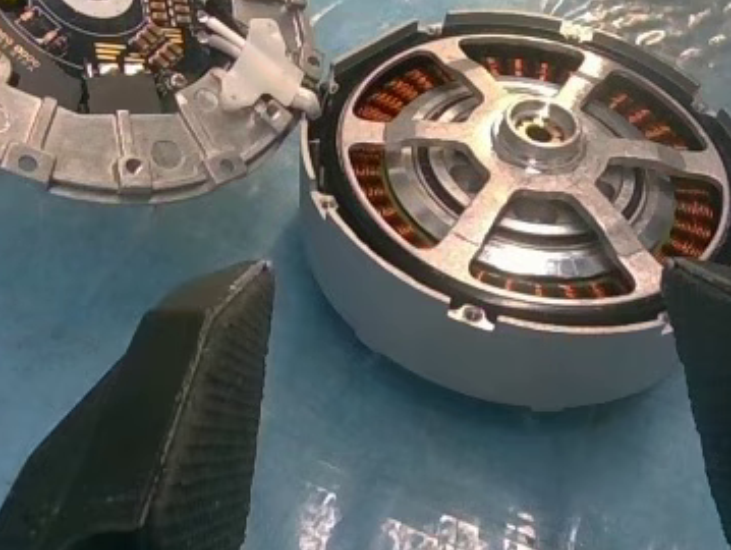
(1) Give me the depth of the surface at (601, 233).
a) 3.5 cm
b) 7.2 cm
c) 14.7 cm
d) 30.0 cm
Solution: c
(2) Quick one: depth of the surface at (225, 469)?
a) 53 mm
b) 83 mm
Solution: b
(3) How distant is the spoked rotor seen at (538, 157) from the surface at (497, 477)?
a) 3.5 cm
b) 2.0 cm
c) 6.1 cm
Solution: c
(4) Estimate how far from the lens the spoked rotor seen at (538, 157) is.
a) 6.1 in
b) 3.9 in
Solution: a
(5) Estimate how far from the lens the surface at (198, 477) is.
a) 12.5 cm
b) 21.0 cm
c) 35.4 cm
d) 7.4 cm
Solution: d
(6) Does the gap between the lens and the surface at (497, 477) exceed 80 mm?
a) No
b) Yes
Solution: b
